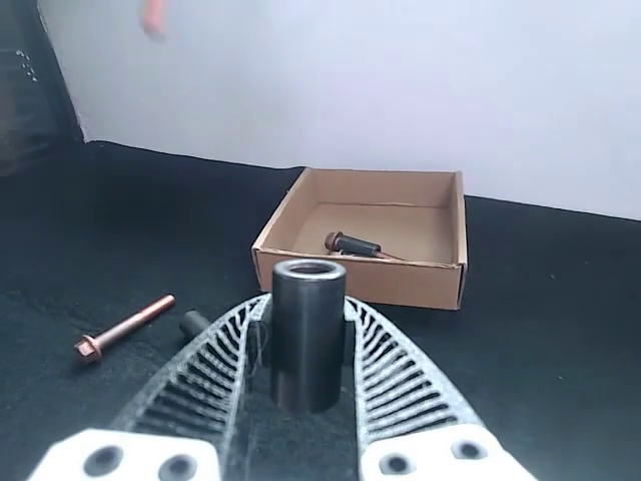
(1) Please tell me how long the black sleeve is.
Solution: approximately 4.1 centimeters
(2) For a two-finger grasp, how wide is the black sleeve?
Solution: approximately 2.0 centimeters
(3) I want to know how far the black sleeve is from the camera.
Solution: approximately 11.9 centimeters
